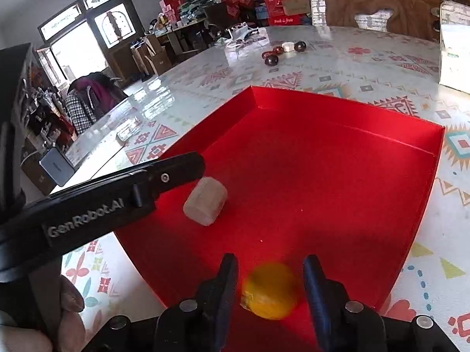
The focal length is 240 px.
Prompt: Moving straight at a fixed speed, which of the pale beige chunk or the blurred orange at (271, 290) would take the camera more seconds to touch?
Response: The pale beige chunk.

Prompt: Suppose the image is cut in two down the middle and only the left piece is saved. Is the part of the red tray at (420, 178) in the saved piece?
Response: No.

